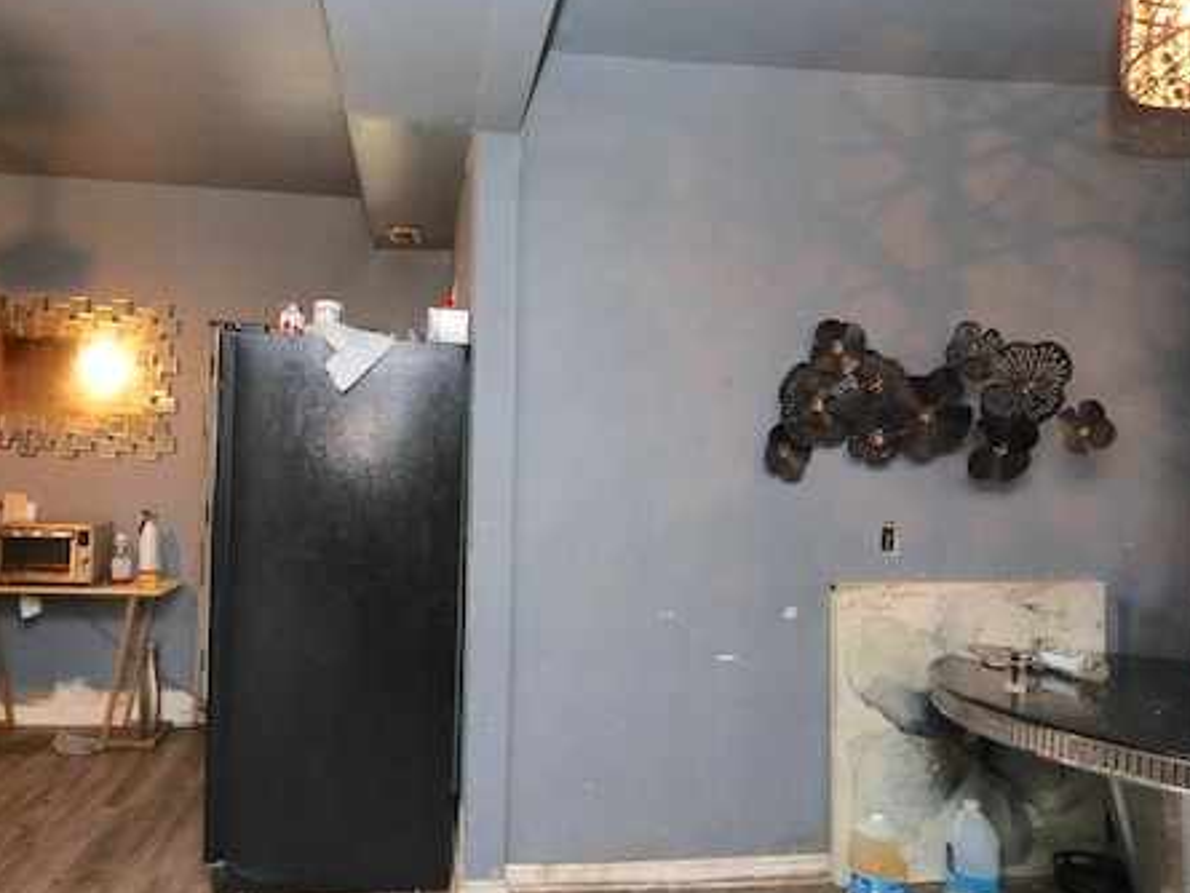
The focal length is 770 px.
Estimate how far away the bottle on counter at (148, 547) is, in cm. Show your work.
Edge pixels: (147, 509), (149, 585)
True size ≈ 37.7 cm
Size in pixels = √((149 − 147)² + (585 − 509)²) = 76 px
Distance = focal length × true size ÷ size in pixels = 770 × 37.7 ÷ 76 = 382.0 cm
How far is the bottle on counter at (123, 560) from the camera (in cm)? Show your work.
Edge pixels: (122, 533), (122, 583)
True size ≈ 25.0 cm
Size in pixels = 583 − 533 = 50 px
Distance = focal length × true size ÷ size in pixels = 770 × 25.0 ÷ 50 = 385.0 cm
